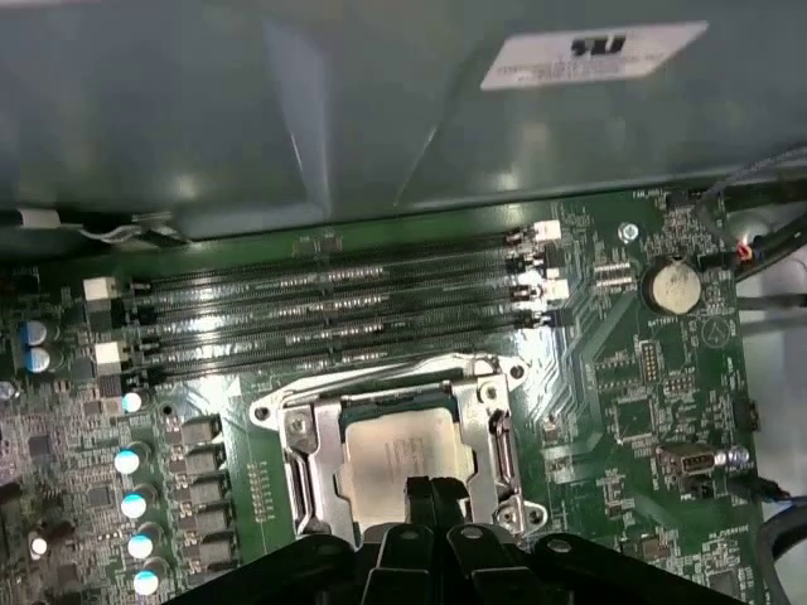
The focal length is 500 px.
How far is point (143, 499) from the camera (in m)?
0.164
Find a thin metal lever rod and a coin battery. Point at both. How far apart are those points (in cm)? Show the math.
Thin metal lever rod: pixel (380, 374), depth: about 18.0 cm
Coin battery: pixel (670, 284), depth: about 18.9 cm
Gap in the image plane: about 11.5 cm
Depth gap = 18.9 - 18.0 = 0.9 cm
Distance = sqrt(gap in the image plane^2 + depth gap^2) = sqrt(11.5^2 + 0.9^2) = 11.5 cm
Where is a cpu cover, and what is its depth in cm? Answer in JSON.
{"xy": [486, 435], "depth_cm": 18.0}
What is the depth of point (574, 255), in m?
0.191
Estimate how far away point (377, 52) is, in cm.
6.7
